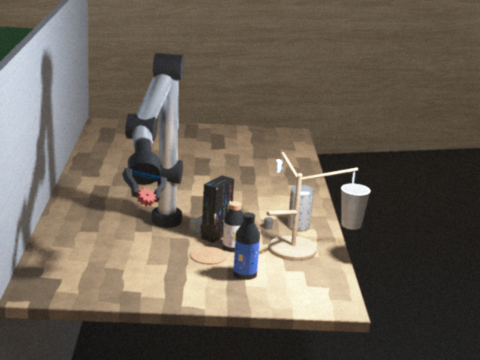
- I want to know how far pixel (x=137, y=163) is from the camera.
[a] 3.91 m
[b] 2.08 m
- [b] 2.08 m
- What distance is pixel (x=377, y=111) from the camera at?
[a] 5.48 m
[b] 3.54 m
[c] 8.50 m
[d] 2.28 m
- [a] 5.48 m
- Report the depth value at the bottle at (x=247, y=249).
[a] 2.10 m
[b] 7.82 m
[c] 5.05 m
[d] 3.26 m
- [a] 2.10 m
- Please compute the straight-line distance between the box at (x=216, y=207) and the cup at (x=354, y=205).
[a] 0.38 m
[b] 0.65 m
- [a] 0.38 m
